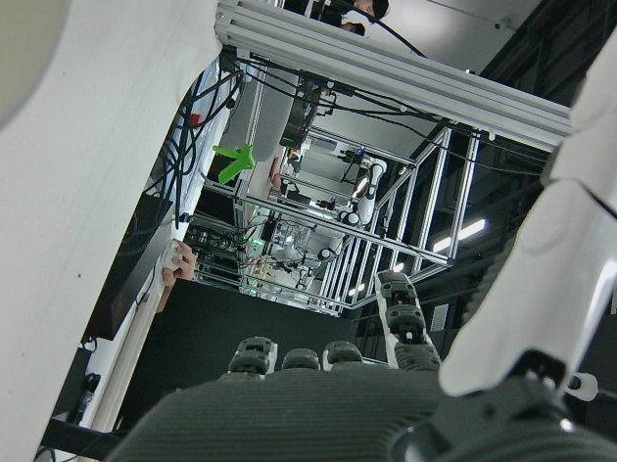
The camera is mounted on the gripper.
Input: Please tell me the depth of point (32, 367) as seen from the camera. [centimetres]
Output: 39.8cm
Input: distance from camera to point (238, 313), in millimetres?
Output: 770mm
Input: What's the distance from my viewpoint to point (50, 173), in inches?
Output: 13.2in
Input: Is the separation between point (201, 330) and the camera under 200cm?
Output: Yes
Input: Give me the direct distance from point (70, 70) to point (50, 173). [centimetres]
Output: 7.6cm
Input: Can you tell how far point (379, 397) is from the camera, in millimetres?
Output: 89mm
